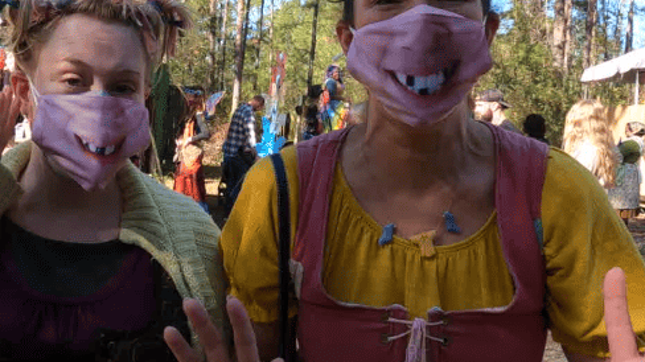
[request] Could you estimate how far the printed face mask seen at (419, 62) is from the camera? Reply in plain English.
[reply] Somewhere near 94.6 cm.
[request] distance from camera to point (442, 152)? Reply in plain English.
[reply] Depth: 98.9 cm.
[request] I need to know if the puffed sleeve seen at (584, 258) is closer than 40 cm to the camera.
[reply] No.
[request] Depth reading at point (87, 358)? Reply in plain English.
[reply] It's about 101.4 cm away.
